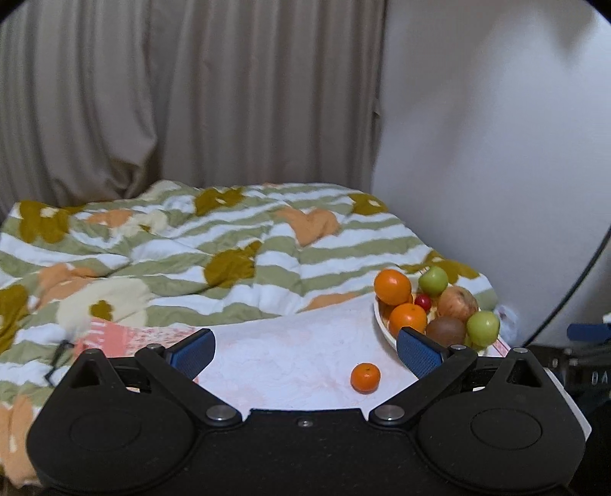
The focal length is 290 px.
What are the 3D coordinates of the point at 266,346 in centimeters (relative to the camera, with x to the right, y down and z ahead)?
(-5.5, 11.0, 38.2)

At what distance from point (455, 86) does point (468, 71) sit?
0.093 m

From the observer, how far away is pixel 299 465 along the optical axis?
0.152 feet

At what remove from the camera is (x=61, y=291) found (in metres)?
0.576

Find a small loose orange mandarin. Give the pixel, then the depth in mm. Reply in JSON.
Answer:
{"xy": [365, 377], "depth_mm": 324}

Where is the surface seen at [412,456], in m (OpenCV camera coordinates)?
(0.022, 0.039, 0.047)

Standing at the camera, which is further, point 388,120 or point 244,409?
point 388,120

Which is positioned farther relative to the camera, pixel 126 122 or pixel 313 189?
pixel 313 189

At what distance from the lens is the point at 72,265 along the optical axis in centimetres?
65.5

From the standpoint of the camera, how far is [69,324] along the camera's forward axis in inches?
20.39

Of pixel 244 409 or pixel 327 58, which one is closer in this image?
pixel 244 409

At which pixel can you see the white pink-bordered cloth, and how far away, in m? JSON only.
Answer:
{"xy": [290, 354], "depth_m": 0.373}

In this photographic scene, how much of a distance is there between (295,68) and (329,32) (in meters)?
0.272

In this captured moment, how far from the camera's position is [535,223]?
26.77 inches

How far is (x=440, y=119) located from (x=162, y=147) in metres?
1.220

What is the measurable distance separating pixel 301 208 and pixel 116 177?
87.6 centimetres

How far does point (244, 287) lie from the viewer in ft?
2.255

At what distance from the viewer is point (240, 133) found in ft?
4.114

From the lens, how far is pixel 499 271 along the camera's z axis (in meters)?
0.852
